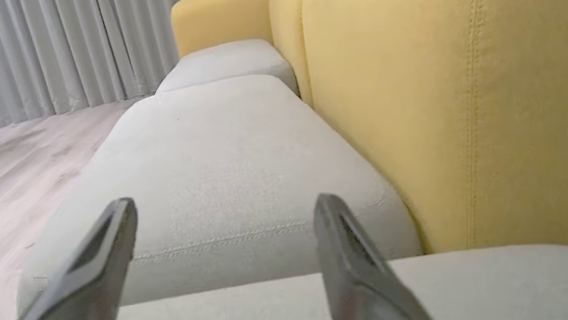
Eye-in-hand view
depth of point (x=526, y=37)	45.6 cm
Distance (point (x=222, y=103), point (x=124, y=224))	108.1 cm
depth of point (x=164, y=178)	71.3 cm
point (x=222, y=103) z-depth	115.3 cm
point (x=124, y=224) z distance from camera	9.3 cm
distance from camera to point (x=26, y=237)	138.7 cm
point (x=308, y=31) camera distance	141.8 cm
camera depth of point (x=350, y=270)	8.3 cm
